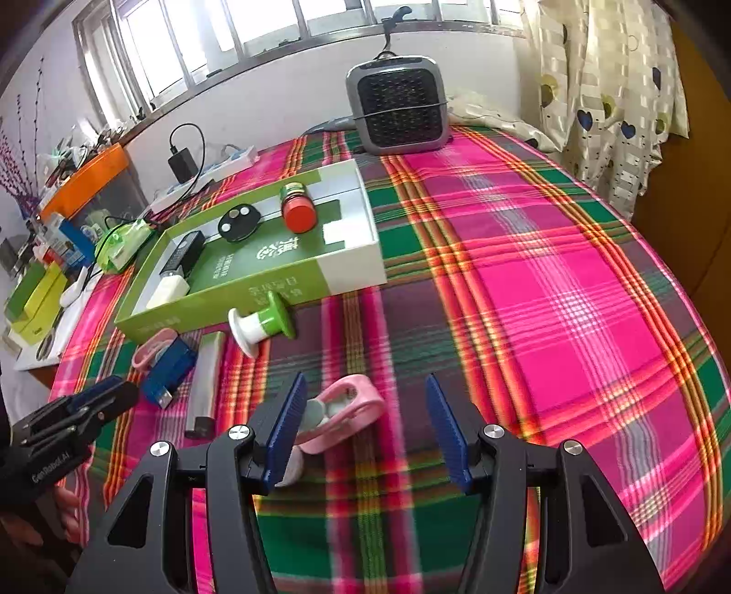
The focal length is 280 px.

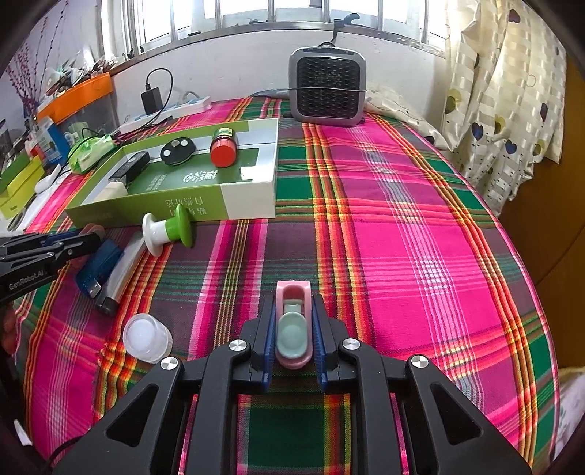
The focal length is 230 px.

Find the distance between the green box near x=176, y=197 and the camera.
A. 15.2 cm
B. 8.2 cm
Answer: A. 15.2 cm
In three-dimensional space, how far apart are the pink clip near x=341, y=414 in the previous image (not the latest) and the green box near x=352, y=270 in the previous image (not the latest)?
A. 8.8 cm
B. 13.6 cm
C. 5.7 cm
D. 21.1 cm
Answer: A. 8.8 cm
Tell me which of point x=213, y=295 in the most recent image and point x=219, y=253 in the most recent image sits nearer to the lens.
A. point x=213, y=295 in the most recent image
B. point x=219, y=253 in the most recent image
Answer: A. point x=213, y=295 in the most recent image
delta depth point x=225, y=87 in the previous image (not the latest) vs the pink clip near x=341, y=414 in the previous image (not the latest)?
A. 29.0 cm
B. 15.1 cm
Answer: A. 29.0 cm
